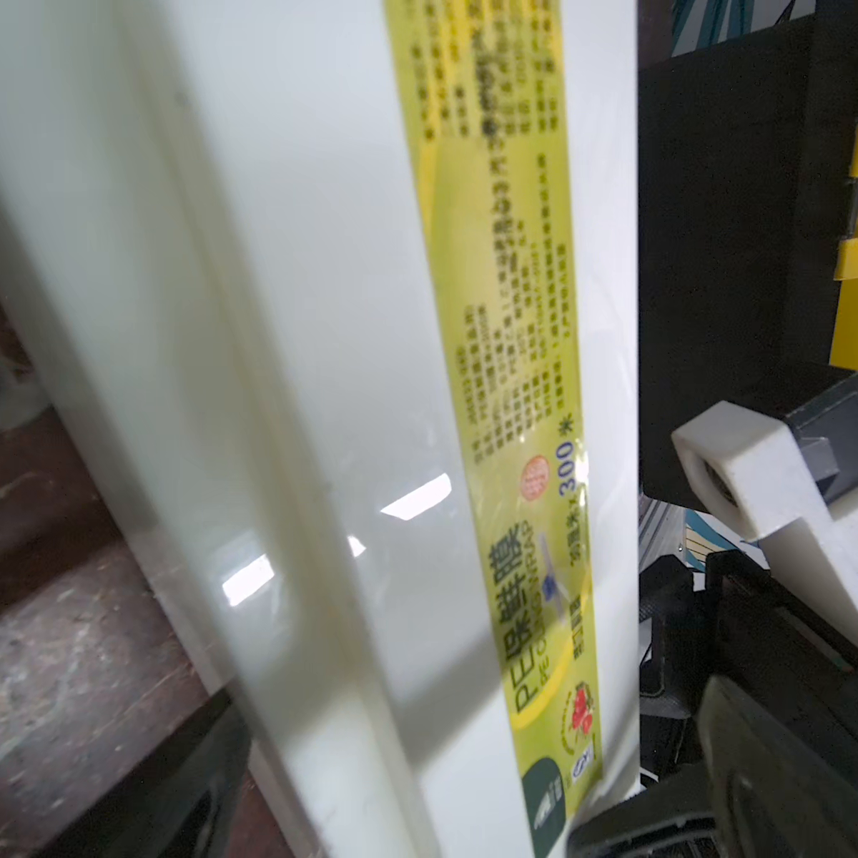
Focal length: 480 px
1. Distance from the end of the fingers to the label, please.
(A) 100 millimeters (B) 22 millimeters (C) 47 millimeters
(A)
